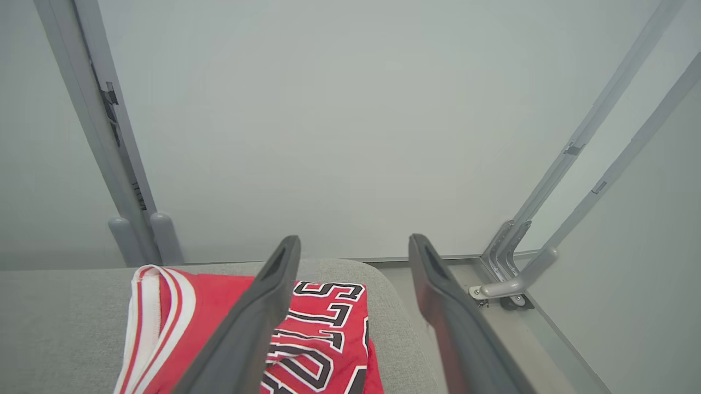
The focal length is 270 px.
The grey table at pixel (x=66, y=328) and the surface at (x=232, y=120): which is further from the camera?
Answer: surface at (x=232, y=120)
The surface at (x=184, y=175) and the surface at (x=159, y=17): which is further from the camera?
Answer: surface at (x=184, y=175)
The surface at (x=478, y=146) and the surface at (x=77, y=88): which is further from the camera?
Answer: surface at (x=478, y=146)
The surface at (x=498, y=145) and the surface at (x=430, y=46): which is further from the camera?
Answer: surface at (x=498, y=145)
How far off is the surface at (x=232, y=120) from the surface at (x=498, y=145) (mm)? Number only.
Answer: 629
